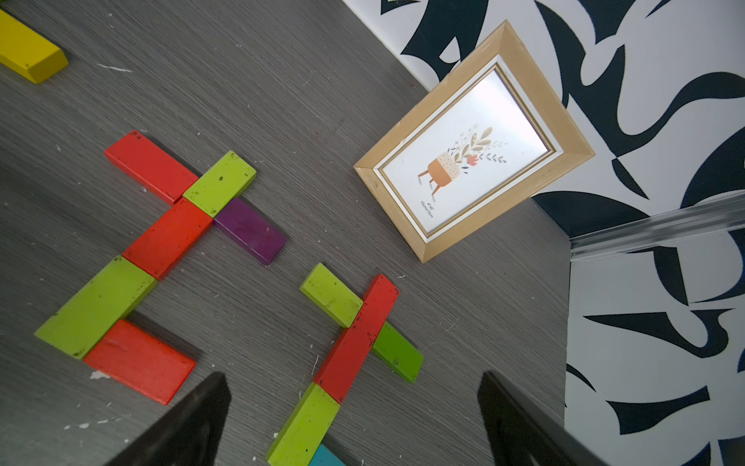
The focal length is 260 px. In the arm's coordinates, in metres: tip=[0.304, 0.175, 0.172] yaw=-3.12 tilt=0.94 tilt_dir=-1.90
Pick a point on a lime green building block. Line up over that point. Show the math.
Lime green building block: at (231, 173)
Where the gripper would land: (283, 364)
Gap right in the picture ≈ -0.069 m
Gap up in the picture ≈ 0.150 m
Picture right, in the arm's axes = (cos(yaw), sin(yaw)) = (cos(-3.12), sin(-3.12)) = (-1.000, -0.022)
Picture up, in the arm's axes = (-sin(yaw), cos(yaw)) = (0.022, -1.000)
Move = gap right × picture right + gap up × picture up = -0.069 × (-1.000, -0.022) + 0.150 × (0.022, -1.000) = (0.072, -0.148) m
Target = tip + move = (0.304, 0.175) + (0.072, -0.148) = (0.376, 0.027) m
Distance to move = √(0.072² + (-0.148)²) = 0.165 m
Lined up to begin with (within 0.02 m)? 0.165 ≥ 0.02, so no
